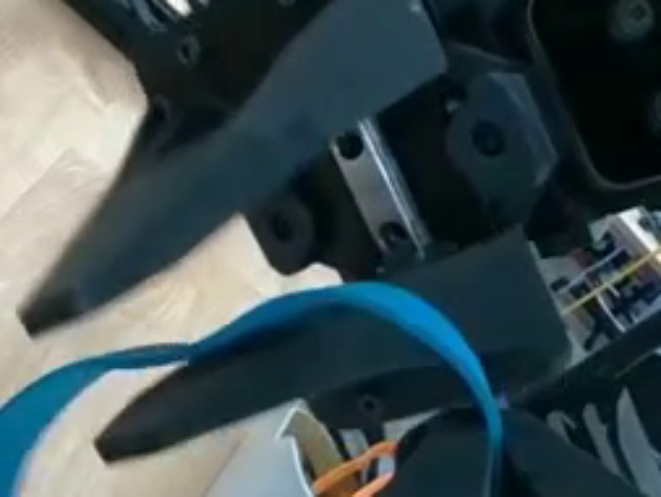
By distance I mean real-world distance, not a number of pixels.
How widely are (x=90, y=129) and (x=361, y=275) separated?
0.324 meters

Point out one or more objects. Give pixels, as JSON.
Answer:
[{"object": "orange band", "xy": [346, 472]}]

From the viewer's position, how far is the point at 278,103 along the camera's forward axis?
135 millimetres

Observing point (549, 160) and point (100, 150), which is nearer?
point (549, 160)

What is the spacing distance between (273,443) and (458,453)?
21.8 centimetres

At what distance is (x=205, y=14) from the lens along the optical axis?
0.160 m

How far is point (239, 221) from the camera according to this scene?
1.723 ft

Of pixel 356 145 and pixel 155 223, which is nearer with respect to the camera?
pixel 155 223

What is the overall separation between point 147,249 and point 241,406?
26 mm

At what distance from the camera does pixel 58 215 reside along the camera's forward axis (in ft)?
1.323

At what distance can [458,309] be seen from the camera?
0.149m

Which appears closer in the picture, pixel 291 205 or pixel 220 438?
pixel 291 205

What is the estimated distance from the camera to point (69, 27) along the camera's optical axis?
0.526 metres

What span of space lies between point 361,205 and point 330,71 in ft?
0.130

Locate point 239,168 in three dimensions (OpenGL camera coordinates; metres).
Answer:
(-0.013, 0.012, -0.127)

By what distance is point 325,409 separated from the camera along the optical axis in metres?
0.177

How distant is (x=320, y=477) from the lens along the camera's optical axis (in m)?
0.390

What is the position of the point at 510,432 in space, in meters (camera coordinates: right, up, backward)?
(0.021, -0.021, -0.095)
